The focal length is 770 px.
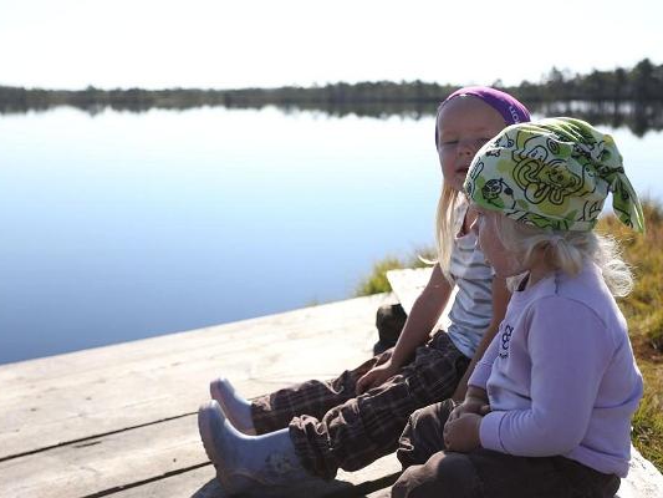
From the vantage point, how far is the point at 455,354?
1.94m

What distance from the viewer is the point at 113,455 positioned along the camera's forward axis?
2.14 metres

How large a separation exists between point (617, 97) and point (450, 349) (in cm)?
4296

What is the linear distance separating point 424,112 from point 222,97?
82.0 feet

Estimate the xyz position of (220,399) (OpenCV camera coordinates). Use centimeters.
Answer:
(-30, 41, 207)

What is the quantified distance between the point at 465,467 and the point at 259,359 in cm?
163

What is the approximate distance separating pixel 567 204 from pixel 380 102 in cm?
5081

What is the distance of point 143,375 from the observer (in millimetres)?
2798

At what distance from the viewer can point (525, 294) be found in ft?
4.56

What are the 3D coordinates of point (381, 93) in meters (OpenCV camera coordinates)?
(3.25, -10.12, 50.09)

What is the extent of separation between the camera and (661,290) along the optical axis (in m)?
4.23

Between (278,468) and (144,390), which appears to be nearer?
(278,468)

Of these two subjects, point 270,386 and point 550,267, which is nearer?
point 550,267

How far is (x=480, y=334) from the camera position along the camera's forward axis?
1923 mm

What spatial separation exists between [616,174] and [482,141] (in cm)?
61

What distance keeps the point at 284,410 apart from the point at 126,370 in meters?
1.03

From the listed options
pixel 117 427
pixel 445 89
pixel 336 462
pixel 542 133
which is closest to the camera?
pixel 542 133

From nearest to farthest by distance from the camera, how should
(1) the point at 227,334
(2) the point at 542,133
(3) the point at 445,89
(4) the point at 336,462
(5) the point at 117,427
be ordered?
(2) the point at 542,133, (4) the point at 336,462, (5) the point at 117,427, (1) the point at 227,334, (3) the point at 445,89

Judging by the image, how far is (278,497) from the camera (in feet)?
6.11

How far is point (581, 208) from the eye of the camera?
132 cm

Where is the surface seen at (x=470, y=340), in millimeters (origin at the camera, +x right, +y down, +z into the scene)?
(351, 231, 1937)

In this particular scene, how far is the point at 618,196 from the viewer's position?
4.47 ft

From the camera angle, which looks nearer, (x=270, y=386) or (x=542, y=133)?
(x=542, y=133)
